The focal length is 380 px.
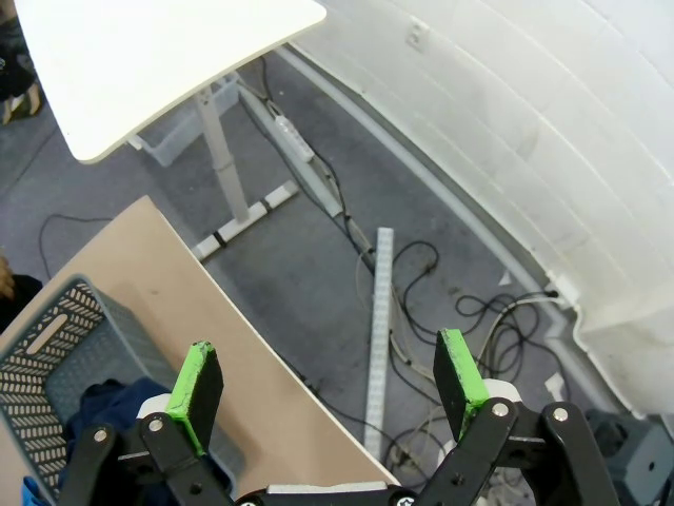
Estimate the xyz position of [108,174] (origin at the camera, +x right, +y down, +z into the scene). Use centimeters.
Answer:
(-105.4, -40.7, 151.7)

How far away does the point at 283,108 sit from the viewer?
5.487 feet

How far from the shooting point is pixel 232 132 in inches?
64.08

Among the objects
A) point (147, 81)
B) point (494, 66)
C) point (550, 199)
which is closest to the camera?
point (147, 81)

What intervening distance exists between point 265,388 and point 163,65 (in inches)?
24.46

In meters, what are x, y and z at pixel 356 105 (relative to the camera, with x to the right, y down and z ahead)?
(0.088, -0.722, 1.665)

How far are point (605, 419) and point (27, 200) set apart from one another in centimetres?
288.4

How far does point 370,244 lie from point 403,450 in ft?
2.624

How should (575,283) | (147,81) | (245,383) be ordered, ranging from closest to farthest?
(245,383) < (147,81) < (575,283)

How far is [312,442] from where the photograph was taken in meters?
0.451

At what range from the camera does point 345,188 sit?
156.4cm

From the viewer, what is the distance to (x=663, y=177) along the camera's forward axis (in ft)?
2.440

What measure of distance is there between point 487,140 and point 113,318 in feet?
4.190

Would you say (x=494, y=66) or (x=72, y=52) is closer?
(x=72, y=52)

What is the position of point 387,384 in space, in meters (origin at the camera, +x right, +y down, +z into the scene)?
(0.180, 0.442, 1.340)

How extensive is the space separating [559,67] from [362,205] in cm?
92.8

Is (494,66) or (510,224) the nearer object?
(494,66)

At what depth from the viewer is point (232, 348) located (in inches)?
18.91

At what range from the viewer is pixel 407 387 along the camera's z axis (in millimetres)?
1341

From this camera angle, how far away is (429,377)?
4.436 feet

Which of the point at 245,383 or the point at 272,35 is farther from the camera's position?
the point at 272,35

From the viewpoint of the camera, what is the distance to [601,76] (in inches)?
28.62

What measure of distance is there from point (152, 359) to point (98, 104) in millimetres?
523
